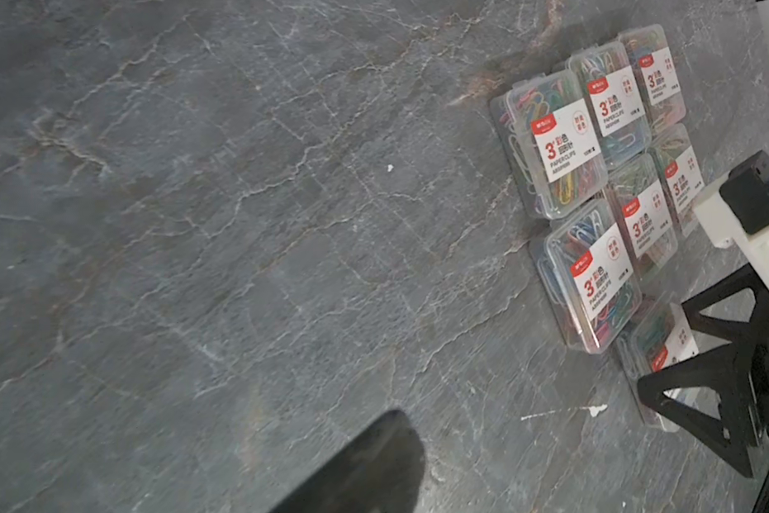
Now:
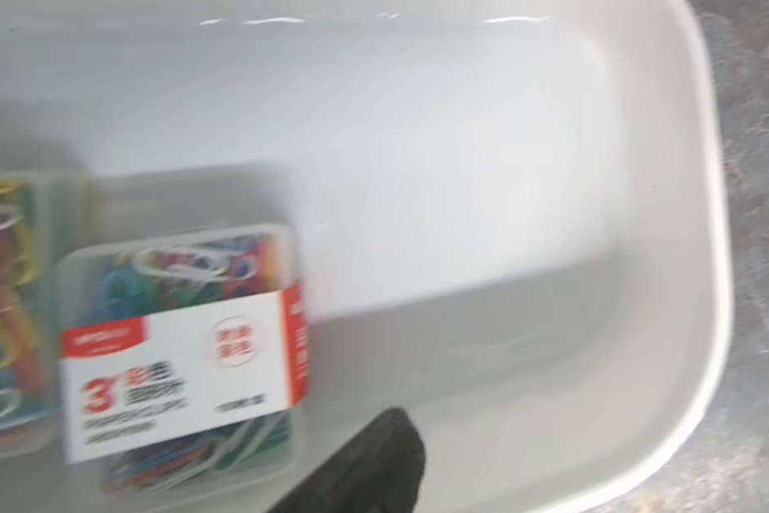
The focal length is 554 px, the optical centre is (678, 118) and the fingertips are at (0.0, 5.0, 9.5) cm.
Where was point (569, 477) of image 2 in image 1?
out of view
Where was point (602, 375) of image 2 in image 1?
out of view
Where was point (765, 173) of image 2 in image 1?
[147, 146]
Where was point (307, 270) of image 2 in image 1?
out of view
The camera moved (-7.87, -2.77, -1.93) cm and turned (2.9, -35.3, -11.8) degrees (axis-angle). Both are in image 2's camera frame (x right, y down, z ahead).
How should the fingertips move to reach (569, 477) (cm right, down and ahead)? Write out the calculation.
In image 1: out of view, so can't triangulate
Depth ≈ 16.4 cm
Right of the camera ≈ -3.2 cm
Down from the camera ≈ 10.0 cm
Offset = (right, down, depth) - fingertips = (-3.2, 10.0, 16.4) - (0.0, 5.0, 9.5) = (-3.2, 5.0, 6.9) cm
Between the fingers? no
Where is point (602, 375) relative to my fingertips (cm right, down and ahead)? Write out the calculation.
In image 1: out of view, so can't triangulate
Depth ≈ 21.2 cm
Right of the camera ≈ -2.9 cm
Down from the camera ≈ 9.2 cm
Offset = (right, down, depth) - fingertips = (-2.9, 9.2, 21.2) - (0.0, 5.0, 9.5) = (-2.9, 4.2, 11.7) cm
Between the fingers? no
